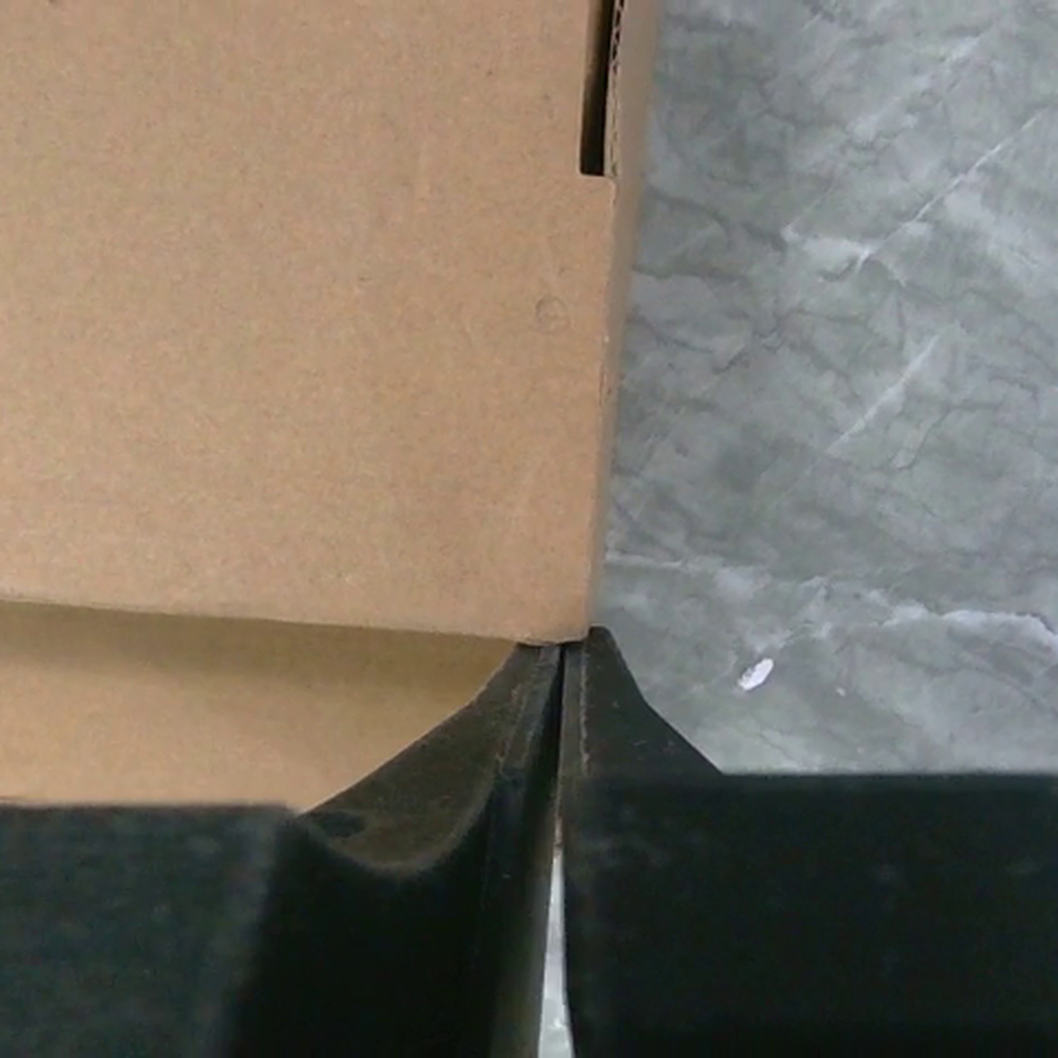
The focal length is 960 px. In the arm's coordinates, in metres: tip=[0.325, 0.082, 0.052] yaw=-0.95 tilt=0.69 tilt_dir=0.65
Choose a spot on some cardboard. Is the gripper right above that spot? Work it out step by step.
Cardboard: at (144, 285)
Going straight down, the gripper lands at: (583, 577)
Error right in the picture ≈ -0.052 m
Error up in the picture ≈ 0.053 m
Picture right, in the arm's axes = (cos(yaw), sin(yaw)) = (cos(-0.95), sin(-0.95)) = (0.582, -0.813)
Picture up, in the arm's axes = (-sin(yaw), cos(yaw)) = (0.813, 0.582)
Move = error right × picture right + error up × picture up = -0.052 × (0.582, -0.813) + 0.053 × (0.813, 0.582) = (0.013, 0.073) m
Target = tip + move = (0.325, 0.082) + (0.013, 0.073) = (0.338, 0.155) m
Distance to move = √(0.013² + 0.073²) = 0.074 m
Lined up (within 0.02 m)? 0.074 ≥ 0.02, so no
